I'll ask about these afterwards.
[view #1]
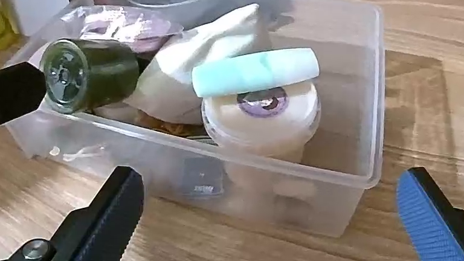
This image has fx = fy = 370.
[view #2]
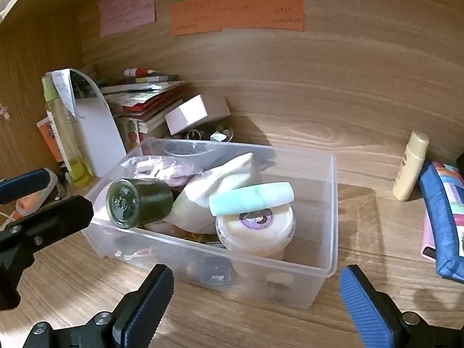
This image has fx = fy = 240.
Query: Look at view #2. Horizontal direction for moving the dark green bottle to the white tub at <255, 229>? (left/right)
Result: right
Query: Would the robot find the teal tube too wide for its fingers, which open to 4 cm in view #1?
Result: no
